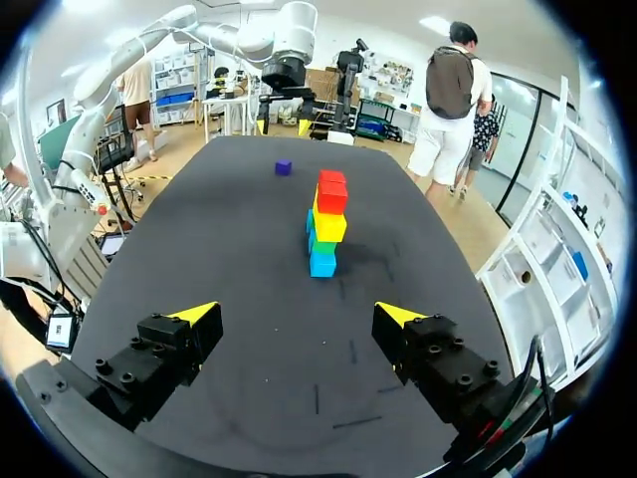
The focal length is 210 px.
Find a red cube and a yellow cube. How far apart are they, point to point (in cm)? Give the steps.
Red cube: pixel (332, 193), depth ≈ 23.9 cm
Yellow cube: pixel (330, 226), depth ≈ 25.0 cm
Difference in the image plane ≈ 3.8 cm
Depth difference = 25.0 - 23.9 = 1.1 cm
Distance = sqrt(difference in the image plane^2 + depth difference^2) = sqrt(3.8^2 + 1.1^2) = 4.0 cm
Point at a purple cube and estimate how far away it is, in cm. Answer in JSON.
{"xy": [284, 166], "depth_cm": 48.5}
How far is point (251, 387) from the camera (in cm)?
16.9
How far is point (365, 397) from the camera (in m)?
0.17
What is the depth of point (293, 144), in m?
0.67
